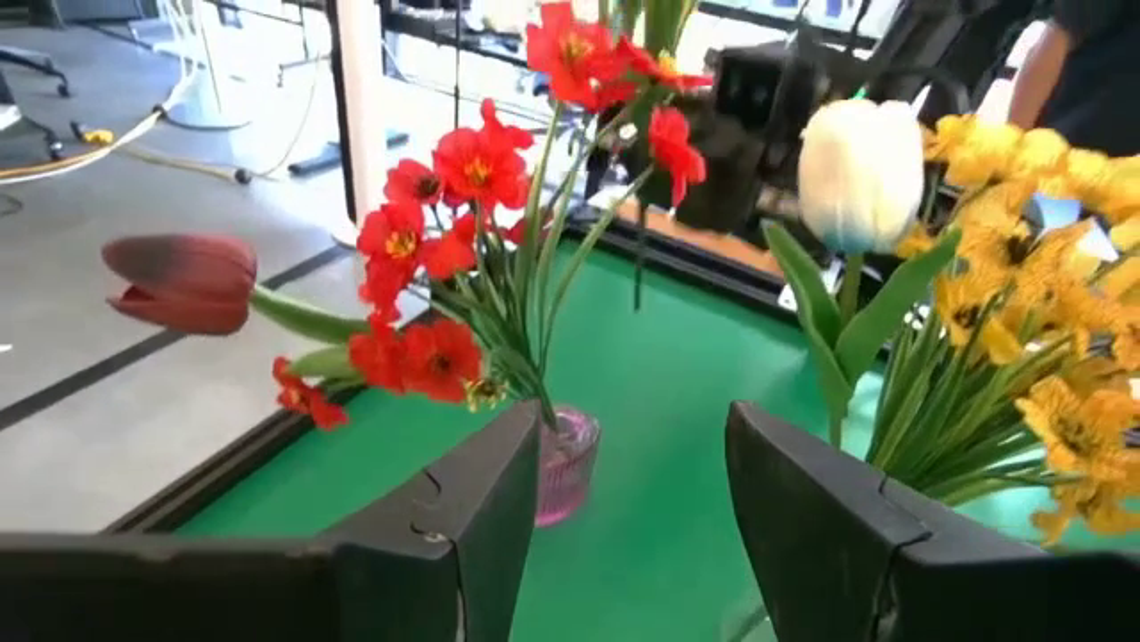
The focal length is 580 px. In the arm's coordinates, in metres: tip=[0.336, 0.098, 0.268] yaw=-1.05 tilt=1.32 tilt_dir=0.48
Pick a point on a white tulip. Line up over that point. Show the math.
White tulip: at (861, 170)
Spot straight below the gripper: below the image
Offset right in the image ≈ 0.066 m
Offset up in the image ≈ 0.080 m
Image right, in the arm's axes = (cos(yaw), sin(yaw)) = (cos(-1.05), sin(-1.05)) = (0.498, -0.867)
Image up, in the arm's axes = (-sin(yaw), cos(yaw)) = (0.867, 0.498)
Move = offset right · image right + offset up · image up = 0.066 · (0.498, -0.867) + 0.080 · (0.867, 0.498) = (0.102, -0.017) m
New position = tip + move = (0.336, 0.098) + (0.102, -0.017) = (0.438, 0.081) m
Length of the move = √(0.102² + (-0.017)²) = 0.103 m
Lined up already (within 0.02 m)? 0.103 ≥ 0.02, so no
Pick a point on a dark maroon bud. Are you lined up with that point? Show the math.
Dark maroon bud: at (179, 282)
Spot straight below the gripper: below the image
Offset right in the image ≈ -0.146 m
Offset up in the image ≈ 0.097 m
Image right, in the arm's axes = (cos(yaw), sin(yaw)) = (cos(-1.05), sin(-1.05)) = (0.498, -0.867)
Image up, in the arm's axes = (-sin(yaw), cos(yaw)) = (0.867, 0.498)
Move = offset right · image right + offset up · image up = -0.146 · (0.498, -0.867) + 0.097 · (0.867, 0.498) = (0.011, 0.175) m
New position = tip + move = (0.336, 0.098) + (0.011, 0.175) = (0.347, 0.273) m
Length of the move = √(0.011² + 0.175²) = 0.175 m
Lined up (within 0.02 m)? 0.175 ≥ 0.02, so no
